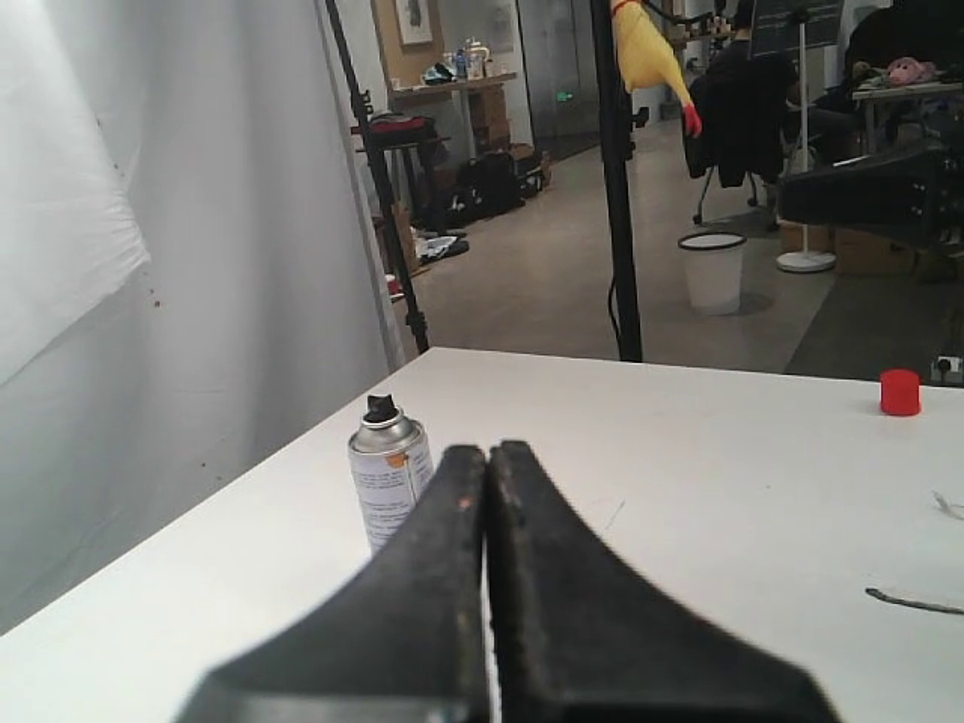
Is the can at pixel (x=389, y=485) leftward or rightward of the gripper?
The can at pixel (x=389, y=485) is positioned to the gripper's left.
If the gripper moves 600mm in the direction it points, is it still short of the can at pixel (x=389, y=485), or not? Return a boolean.
false
